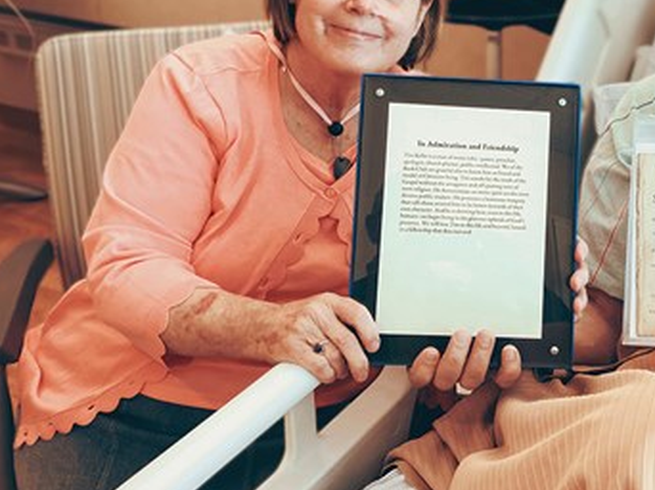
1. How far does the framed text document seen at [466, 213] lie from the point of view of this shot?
141 centimeters
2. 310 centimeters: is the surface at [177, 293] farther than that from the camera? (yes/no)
No
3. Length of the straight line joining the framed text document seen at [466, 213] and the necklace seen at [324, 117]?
29 centimeters
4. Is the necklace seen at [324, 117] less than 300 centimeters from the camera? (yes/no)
Yes
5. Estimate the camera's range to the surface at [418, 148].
141 centimeters
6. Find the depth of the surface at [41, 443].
154 centimeters
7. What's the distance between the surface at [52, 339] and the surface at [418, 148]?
53 centimeters
